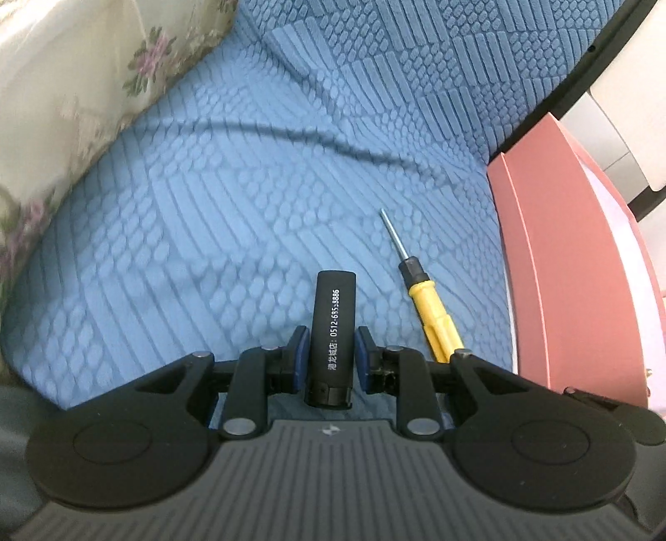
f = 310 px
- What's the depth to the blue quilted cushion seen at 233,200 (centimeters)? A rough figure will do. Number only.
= 20
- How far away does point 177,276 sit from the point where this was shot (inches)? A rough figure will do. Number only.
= 6
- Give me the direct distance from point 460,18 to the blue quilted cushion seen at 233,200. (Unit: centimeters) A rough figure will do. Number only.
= 29
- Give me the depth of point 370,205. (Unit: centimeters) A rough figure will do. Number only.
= 25
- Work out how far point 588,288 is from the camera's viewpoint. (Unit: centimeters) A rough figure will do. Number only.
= 20
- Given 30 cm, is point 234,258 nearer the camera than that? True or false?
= True
